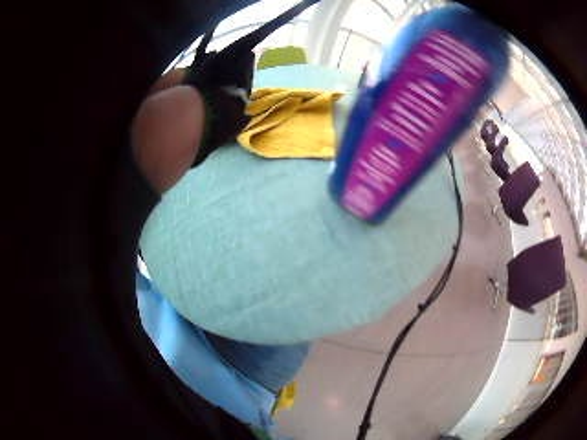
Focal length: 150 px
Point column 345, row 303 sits 0.123 meters from the camera.
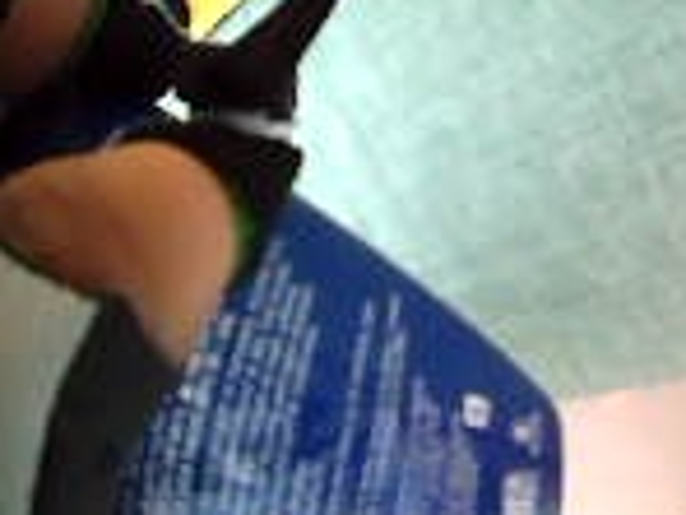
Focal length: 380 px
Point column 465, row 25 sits 0.094 meters from the camera.
